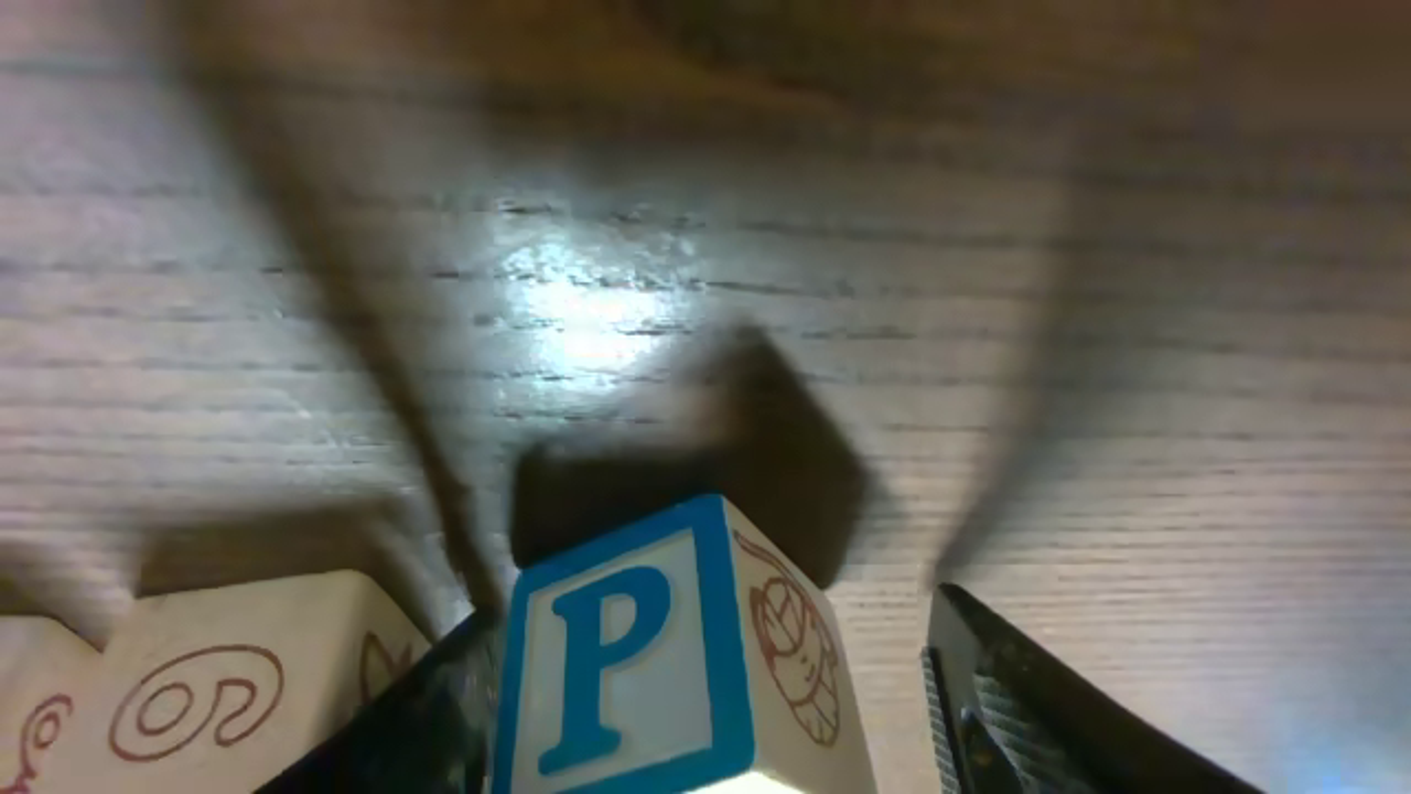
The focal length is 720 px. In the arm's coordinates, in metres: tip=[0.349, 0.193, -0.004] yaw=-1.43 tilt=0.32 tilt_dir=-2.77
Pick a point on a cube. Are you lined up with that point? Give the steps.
Cube: at (677, 687)
Going straight down, the gripper lands at: (694, 615)
Offset right in the picture ≈ -0.002 m
Offset up in the picture ≈ 0.026 m (as if seen from straight overhead; perspective puts the point's pixel below the landing spot)
Picture right, in the arm's axes = (cos(yaw), sin(yaw)) = (cos(-1.43), sin(-1.43)) = (0.140, -0.990)
Picture up, in the arm's axes = (-sin(yaw), cos(yaw)) = (0.990, 0.140)
Move = offset right × picture right + offset up × picture up = -0.002 × (0.140, -0.990) + 0.026 × (0.990, 0.140) = (0.025, 0.006) m
Target = tip + move = (0.349, 0.193) + (0.025, 0.006) = (0.374, 0.199) m
Distance to move = √(0.025² + 0.006²) = 0.026 m
Lined up (within 0.02 m)? 0.026 ≥ 0.02, so no
